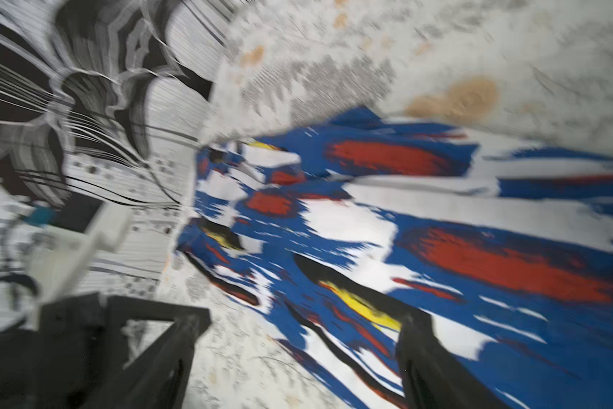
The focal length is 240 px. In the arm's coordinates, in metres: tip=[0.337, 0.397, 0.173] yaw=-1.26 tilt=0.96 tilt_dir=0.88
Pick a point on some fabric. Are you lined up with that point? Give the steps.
Fabric: pixel (362, 219)
Where the gripper would land if it went straight down: (405, 299)
Offset right in the picture ≈ -0.036 m
Offset up in the picture ≈ 0.071 m
Picture right, in the arm's axes = (cos(yaw), sin(yaw)) = (cos(-1.26), sin(-1.26)) = (0.306, -0.952)
Picture up, in the arm's axes = (-sin(yaw), cos(yaw)) = (0.952, 0.306)
Move = offset right × picture right + offset up × picture up = -0.036 × (0.306, -0.952) + 0.071 × (0.952, 0.306) = (0.057, 0.056) m
Goal = tip + move = (0.337, 0.397) + (0.057, 0.056) = (0.394, 0.453) m
Distance to move = √(0.057² + 0.056²) = 0.080 m
Lined up (within 0.02 m)? 0.080 ≥ 0.02, so no
